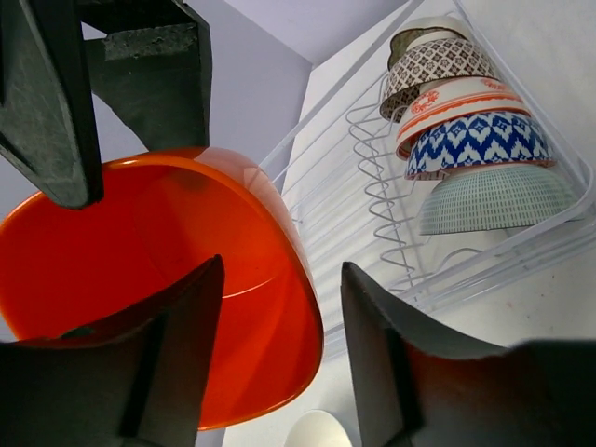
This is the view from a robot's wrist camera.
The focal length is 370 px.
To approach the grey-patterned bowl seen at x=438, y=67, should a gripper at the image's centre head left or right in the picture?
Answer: Right
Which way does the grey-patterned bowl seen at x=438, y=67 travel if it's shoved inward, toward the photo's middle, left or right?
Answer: Left
